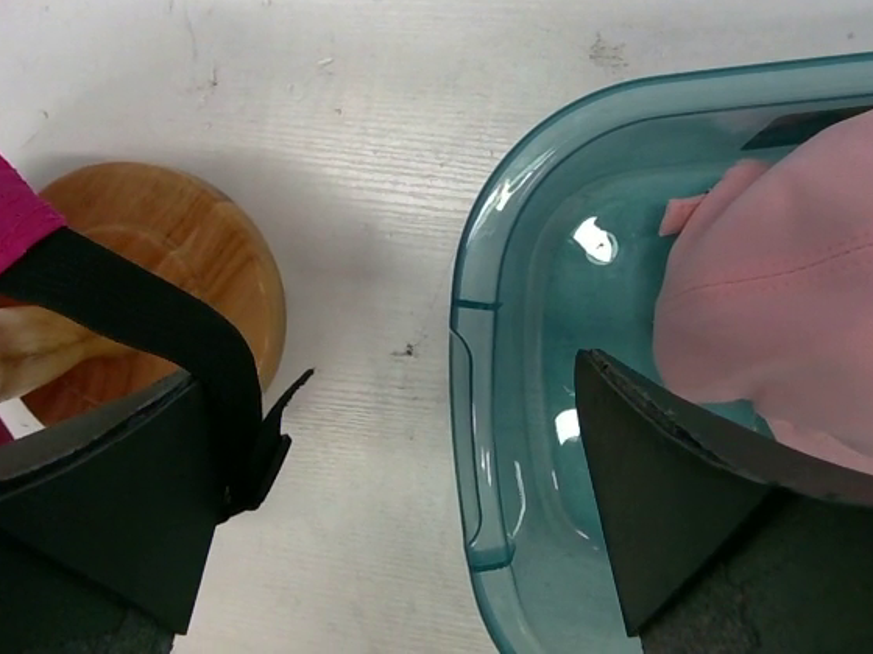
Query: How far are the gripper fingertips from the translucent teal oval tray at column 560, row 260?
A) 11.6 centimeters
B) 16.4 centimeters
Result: B)
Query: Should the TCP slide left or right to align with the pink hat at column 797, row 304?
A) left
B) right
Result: B)
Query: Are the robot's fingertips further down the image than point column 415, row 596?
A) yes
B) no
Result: B)
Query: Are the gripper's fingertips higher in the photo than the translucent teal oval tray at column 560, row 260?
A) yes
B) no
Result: B)
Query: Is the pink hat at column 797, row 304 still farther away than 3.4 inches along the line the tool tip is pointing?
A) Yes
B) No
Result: B)
